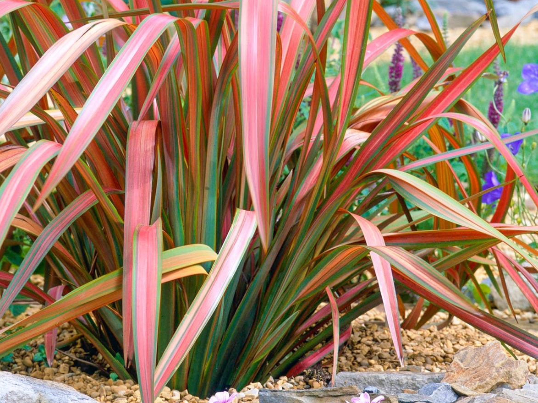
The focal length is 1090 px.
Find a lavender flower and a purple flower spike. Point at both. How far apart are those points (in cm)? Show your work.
Lavender flower: at (497, 98), depth ≈ 216.9 cm
Purple flower spike: at (396, 69), depth ≈ 219.2 cm
Offset in the image plane ≈ 20.5 cm
Depth offset = 219.2 - 216.9 = 2.3 cm
Distance = sqrt(offset in the image plane^2 + depth offset^2) = sqrt(20.5^2 + 2.3^2) = 20.6 cm
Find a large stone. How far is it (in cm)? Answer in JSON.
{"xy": [317, 400], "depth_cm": 157.6}
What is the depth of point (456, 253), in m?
1.619
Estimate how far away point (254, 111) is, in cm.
128.8
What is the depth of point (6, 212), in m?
1.326
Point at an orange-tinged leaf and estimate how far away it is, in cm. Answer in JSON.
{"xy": [258, 67], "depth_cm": 130.0}
